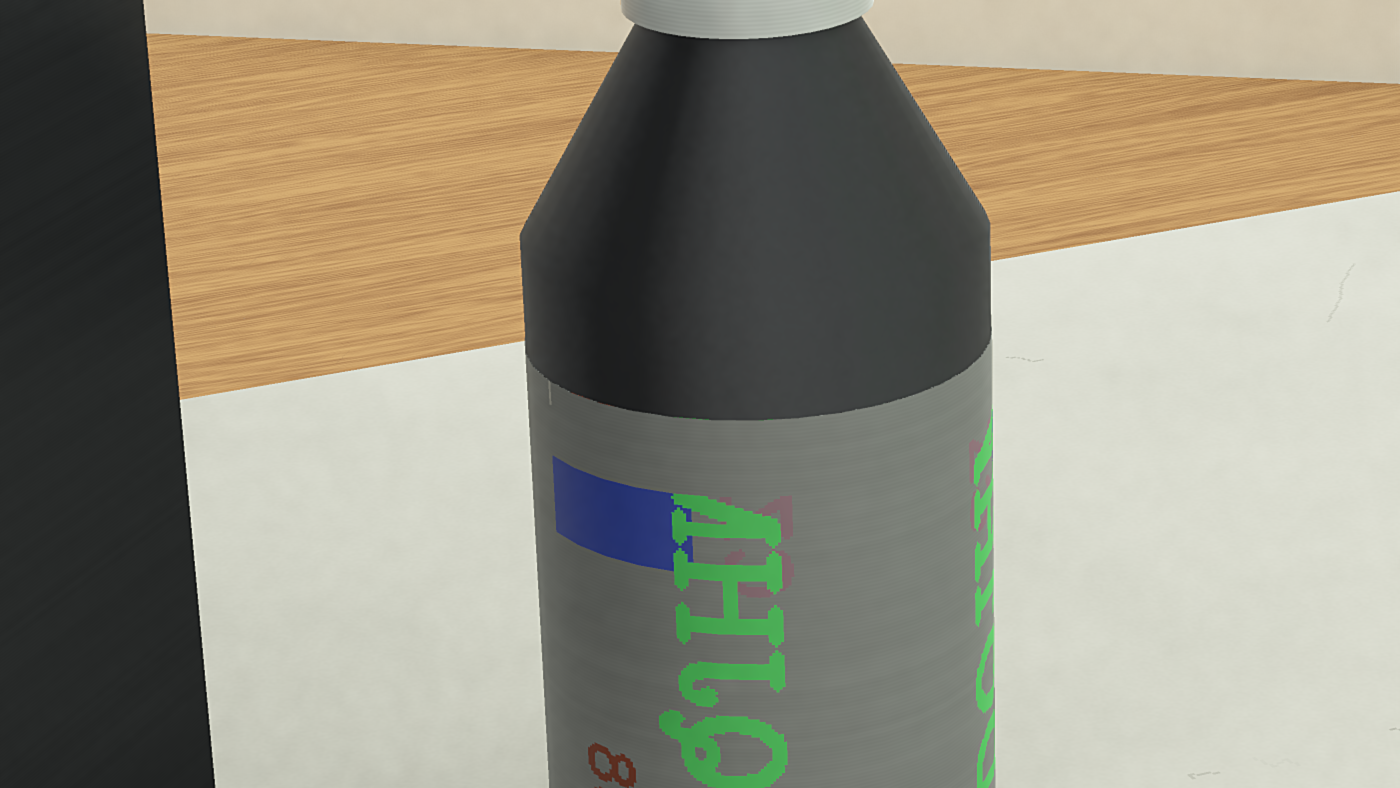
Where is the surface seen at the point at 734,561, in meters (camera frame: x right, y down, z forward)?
(0.004, 0.020, 0.447)

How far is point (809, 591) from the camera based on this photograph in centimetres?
44.9

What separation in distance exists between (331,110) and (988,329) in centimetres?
265.7

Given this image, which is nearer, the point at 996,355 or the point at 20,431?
the point at 20,431

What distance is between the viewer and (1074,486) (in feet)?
2.05

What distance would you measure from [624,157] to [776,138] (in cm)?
1.9

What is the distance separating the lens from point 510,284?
2.69 m

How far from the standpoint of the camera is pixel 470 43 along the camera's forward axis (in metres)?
3.24

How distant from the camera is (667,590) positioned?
17.75 inches

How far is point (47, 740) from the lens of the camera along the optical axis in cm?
42.1

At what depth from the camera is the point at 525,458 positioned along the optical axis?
0.64m

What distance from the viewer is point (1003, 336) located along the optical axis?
2.260 ft

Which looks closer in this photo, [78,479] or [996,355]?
[78,479]

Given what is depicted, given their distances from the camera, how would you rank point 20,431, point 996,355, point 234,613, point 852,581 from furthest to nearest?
1. point 996,355
2. point 234,613
3. point 852,581
4. point 20,431

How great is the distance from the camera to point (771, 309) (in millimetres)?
435

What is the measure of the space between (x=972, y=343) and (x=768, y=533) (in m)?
0.03

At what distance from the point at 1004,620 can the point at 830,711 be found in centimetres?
12.6

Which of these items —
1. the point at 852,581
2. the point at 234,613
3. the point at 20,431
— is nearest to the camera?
the point at 20,431

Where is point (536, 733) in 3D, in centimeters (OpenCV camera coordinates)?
(-2.3, 4.9, 54.7)

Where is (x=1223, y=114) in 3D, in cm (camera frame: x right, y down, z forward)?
(41.1, -21.9, 299.4)

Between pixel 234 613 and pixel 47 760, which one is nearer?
pixel 47 760

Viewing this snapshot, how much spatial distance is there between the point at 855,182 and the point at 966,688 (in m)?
0.07

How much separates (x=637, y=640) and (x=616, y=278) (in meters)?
0.04
